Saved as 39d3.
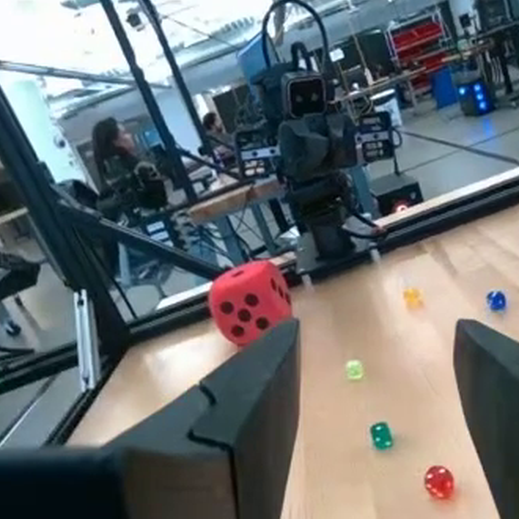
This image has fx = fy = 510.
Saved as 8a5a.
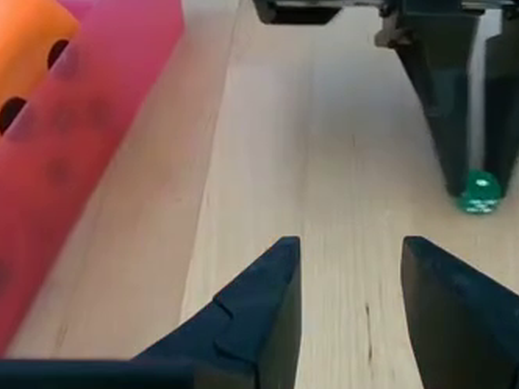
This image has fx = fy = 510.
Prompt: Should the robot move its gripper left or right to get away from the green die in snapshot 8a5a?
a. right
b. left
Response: b. left

